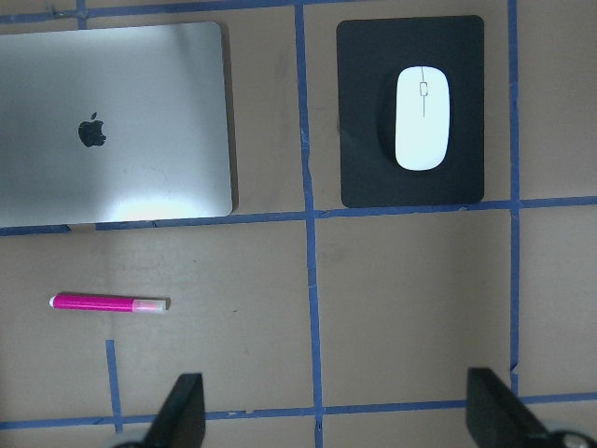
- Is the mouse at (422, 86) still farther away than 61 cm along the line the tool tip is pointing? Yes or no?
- no
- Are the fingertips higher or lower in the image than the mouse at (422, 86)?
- lower
